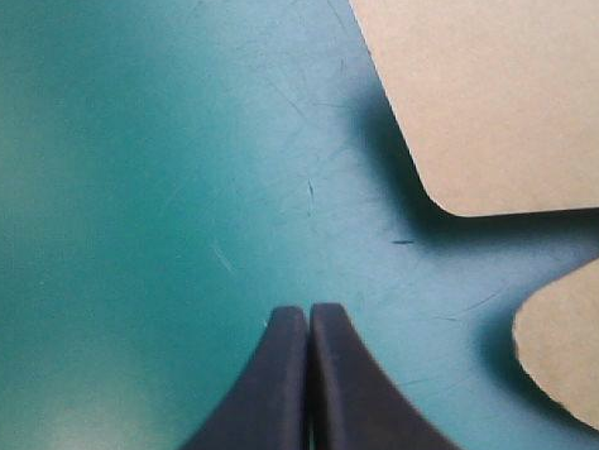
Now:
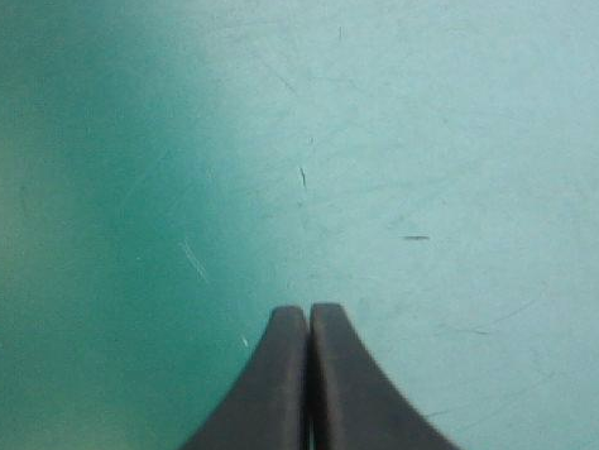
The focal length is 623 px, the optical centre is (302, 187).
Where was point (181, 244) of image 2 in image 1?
[211, 246]
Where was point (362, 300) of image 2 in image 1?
[358, 292]
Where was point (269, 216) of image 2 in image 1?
[283, 223]
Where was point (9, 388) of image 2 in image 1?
[77, 361]
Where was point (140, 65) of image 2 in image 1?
[172, 90]
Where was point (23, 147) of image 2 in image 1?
[76, 161]
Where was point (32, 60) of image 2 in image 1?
[79, 84]
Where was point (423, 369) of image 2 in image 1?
[406, 348]
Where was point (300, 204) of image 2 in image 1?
[308, 213]
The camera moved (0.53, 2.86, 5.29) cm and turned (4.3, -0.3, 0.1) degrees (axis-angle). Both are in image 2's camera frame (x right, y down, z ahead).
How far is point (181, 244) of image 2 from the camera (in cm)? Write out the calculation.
Match in image 1: (211, 246)
Lens distortion: small
With the camera's turn undone = (211, 246) rotated by (-4.3, 0.3, -0.1) degrees = (214, 294)
Parallax in y = 294 − 244 = 50 px
Pixels from centre = 294 − 187 = 107 px
Depth = (focal length × move down − pixels from centre × move ahead) ÷ parallax = (623 × 2.86 − 107 × 5.29) ÷ 50 = (1781.78 − 566.03) ÷ 50 = 1215.75 ÷ 50 = 24.3 cm
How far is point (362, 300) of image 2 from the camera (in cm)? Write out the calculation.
Match in image 1: (358, 292)
Lens distortion: small
With the camera's turn undone = (358, 292) rotated by (-4.3, 0.3, -0.1) degrees = (362, 341)
Parallax in y = 341 − 300 = 41 px
Pixels from centre = 341 − 187 = 154 px
Depth = (focal length × move down − pixels from centre × move ahead) ÷ parallax = (623 × 2.86 − 154 × 5.29) ÷ 41 = (1781.78 − 814.66) ÷ 41 = 967.12 ÷ 41 = 23.6 cm
